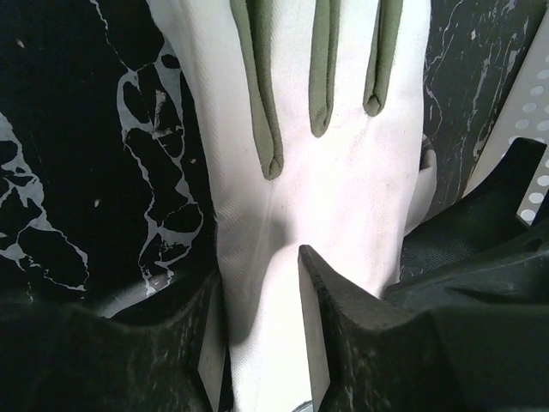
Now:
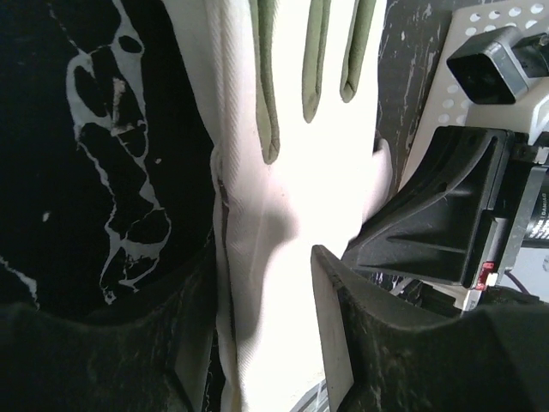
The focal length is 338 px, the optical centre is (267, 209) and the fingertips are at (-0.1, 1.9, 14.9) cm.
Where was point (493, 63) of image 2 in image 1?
out of view
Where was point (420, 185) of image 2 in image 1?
[481, 198]
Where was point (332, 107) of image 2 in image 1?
[354, 120]
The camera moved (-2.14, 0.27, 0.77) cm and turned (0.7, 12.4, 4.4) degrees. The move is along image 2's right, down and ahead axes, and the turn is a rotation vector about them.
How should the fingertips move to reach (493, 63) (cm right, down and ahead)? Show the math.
Same point in image 1: out of view, so can't triangulate
Depth by eye ≈ 20.4 cm
Right of the camera ≈ 13.9 cm
Down from the camera ≈ -8.9 cm
Offset = (right, down, depth) - fingertips = (13.9, -8.9, 20.4) - (-0.1, 1.9, 14.9) = (14.0, -10.8, 5.5) cm
Would closing now pinch that exact spot? no
